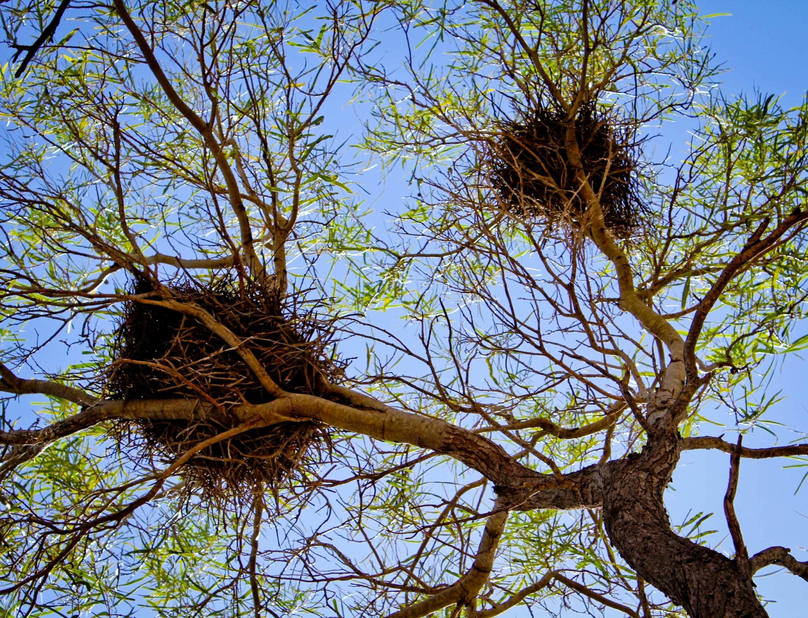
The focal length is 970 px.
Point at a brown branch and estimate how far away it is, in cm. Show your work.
Pixel: (559, 429)
Endpoints: (473, 430), (619, 416)
Span in pixels = √((619 - 473)² + (430 - 416)²) = 147 px
Actual span ≈ 38.0 cm
Depth = focal length · actual span / span in pixels = 970 · 38.0 / 147 = 250.7 cm
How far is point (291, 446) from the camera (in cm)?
263.2
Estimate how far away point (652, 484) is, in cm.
201.8
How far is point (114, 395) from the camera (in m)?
2.655
